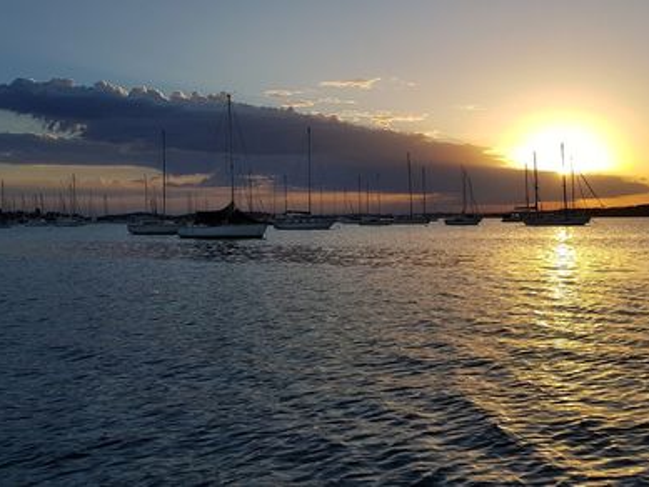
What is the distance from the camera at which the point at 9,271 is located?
69.1 m

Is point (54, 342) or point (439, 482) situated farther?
point (54, 342)

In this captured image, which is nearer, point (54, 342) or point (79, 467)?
point (79, 467)

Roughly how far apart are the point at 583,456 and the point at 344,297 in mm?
28817

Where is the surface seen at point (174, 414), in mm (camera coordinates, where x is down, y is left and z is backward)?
(3786, 3312, -16178)

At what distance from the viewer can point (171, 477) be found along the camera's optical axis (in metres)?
12.1

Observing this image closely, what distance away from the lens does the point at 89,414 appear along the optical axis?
53.8 ft

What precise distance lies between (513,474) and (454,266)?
57540 millimetres

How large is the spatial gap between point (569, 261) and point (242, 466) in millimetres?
68189

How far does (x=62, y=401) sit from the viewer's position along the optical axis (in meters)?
17.8

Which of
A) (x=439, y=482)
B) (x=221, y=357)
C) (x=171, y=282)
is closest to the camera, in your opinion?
(x=439, y=482)

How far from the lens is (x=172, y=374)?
812 inches

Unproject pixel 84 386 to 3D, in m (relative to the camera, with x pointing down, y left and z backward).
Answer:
(3.77, 6.34, -19.45)

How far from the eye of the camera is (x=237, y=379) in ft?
64.7

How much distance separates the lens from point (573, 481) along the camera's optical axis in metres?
11.3

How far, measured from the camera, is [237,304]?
38.7 m

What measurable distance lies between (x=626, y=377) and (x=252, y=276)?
40.7 metres

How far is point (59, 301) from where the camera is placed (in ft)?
138

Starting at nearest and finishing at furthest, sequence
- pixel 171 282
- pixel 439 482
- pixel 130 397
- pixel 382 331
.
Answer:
pixel 439 482, pixel 130 397, pixel 382 331, pixel 171 282

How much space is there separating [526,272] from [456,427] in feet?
157

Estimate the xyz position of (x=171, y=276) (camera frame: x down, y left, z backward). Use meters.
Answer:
(2.65, 12.42, -59.35)

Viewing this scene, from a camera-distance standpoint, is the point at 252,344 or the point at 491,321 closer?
the point at 252,344

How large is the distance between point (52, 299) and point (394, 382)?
98.6ft
